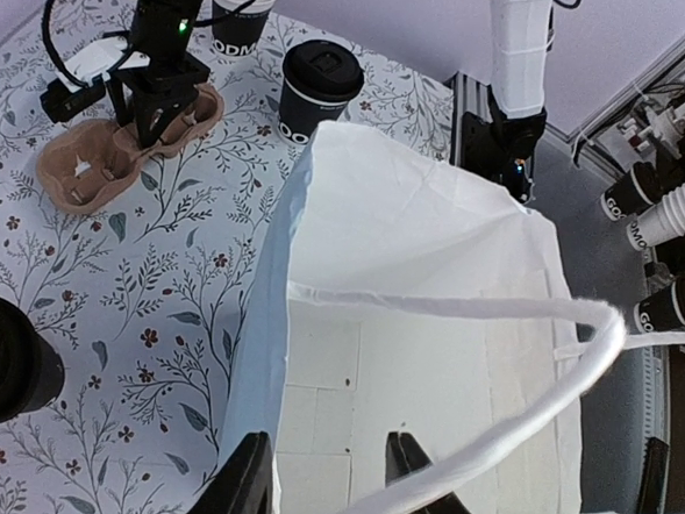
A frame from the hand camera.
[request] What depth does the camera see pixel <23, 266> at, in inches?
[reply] roughly 12.1 in
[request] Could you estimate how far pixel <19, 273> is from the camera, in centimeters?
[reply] roughly 30.2 cm
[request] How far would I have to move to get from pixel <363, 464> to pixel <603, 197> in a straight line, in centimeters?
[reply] roughly 68.3 cm
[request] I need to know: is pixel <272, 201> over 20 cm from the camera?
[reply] yes
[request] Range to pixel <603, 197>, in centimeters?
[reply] roughly 67.9 cm
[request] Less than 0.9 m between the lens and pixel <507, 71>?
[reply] yes
